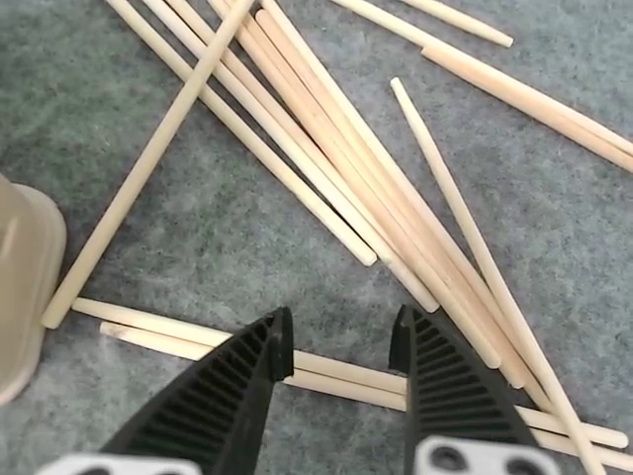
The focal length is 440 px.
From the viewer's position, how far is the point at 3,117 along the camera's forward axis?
16.1cm

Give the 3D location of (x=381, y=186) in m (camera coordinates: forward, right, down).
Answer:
(0.171, 0.021, -0.020)

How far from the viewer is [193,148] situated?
168mm

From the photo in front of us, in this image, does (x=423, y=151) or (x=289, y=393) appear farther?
(x=423, y=151)

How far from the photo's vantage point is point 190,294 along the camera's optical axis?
0.15 meters

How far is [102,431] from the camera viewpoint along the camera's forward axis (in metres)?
0.14

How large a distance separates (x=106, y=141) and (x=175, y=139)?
2.4 centimetres

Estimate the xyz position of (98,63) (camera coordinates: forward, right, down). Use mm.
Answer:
(173, -88, -67)

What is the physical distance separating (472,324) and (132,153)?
139 mm

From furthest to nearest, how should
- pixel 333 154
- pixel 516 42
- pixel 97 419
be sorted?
pixel 516 42 > pixel 333 154 > pixel 97 419

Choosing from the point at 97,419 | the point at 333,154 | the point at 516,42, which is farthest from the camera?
the point at 516,42

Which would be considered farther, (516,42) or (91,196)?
(516,42)

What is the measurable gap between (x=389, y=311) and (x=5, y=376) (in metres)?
0.12

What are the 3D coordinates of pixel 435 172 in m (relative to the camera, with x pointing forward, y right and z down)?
(0.180, 0.044, -0.026)

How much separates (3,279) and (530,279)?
0.585 ft

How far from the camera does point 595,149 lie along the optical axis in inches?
7.75

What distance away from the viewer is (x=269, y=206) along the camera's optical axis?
16.7 centimetres

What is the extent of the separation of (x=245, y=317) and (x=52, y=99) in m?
0.11

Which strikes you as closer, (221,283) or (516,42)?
(221,283)

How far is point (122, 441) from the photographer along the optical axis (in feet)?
0.25

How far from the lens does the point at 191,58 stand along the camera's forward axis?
6.99 inches

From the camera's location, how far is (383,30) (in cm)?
19.7
